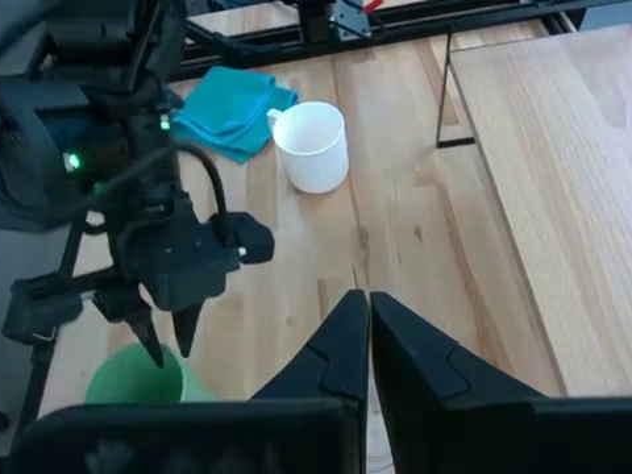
Q: Would the green cup at pixel <129, 381> have a smaller row number than the white mug at pixel <307, 127> in an image array where row 0 is the top?
A: no
Q: If a scanner read this picture from top to bottom, which of the green cup at pixel <129, 381> or the white mug at pixel <307, 127> would get scanned first?
A: the white mug
Q: Would a rightward swipe starting at the white mug at pixel <307, 127>, as seen by the camera, head toward the green cup at pixel <129, 381>?
A: no
Q: If a robot asked for the leftmost of the green cup at pixel <129, 381> and the white mug at pixel <307, 127> picked the green cup at pixel <129, 381>, did it make a mistake?
A: no
Q: The teal cloth at pixel <220, 120> sits toward which compass direction, east or west, if this photo was taken with the camera level and looking south?
A: east
